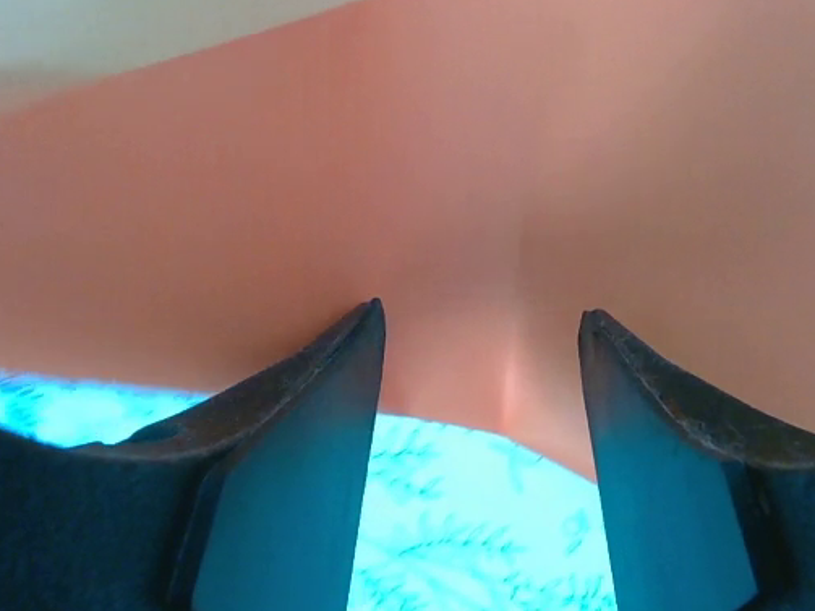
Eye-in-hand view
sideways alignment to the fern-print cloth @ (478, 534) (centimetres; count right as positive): -0.1
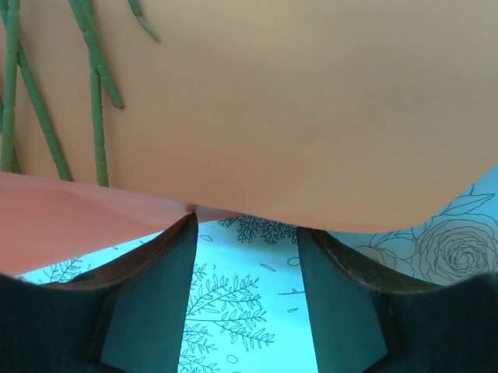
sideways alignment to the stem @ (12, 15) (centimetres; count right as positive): -13.0
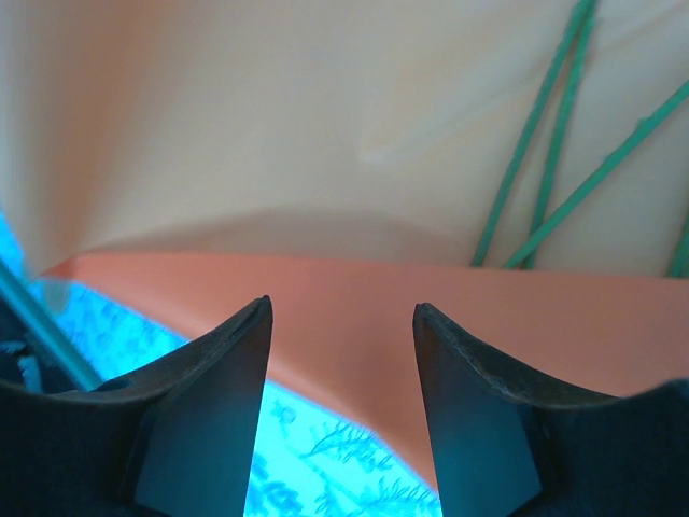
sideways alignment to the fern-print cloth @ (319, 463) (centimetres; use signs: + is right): -1.4
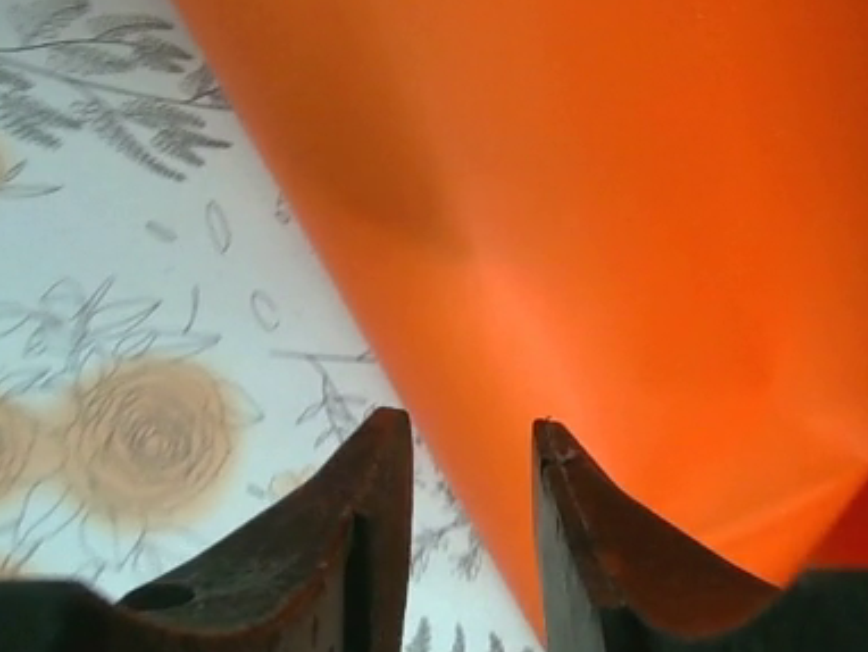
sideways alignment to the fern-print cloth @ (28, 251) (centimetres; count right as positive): -10.3
